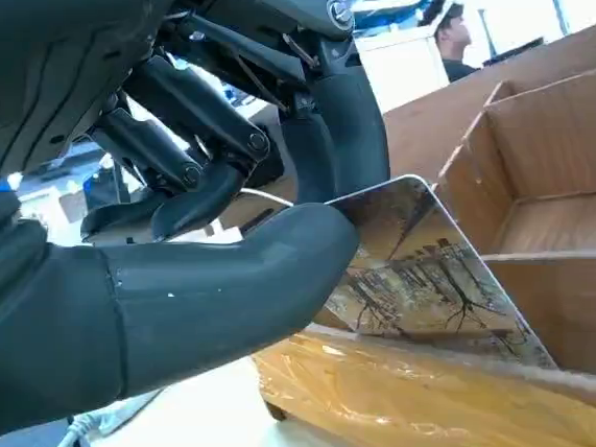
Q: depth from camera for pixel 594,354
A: approximately 11.3cm
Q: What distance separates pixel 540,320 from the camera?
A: approximately 12.1cm
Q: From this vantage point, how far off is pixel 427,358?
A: approximately 11.6cm
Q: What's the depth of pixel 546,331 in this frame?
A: approximately 12.1cm
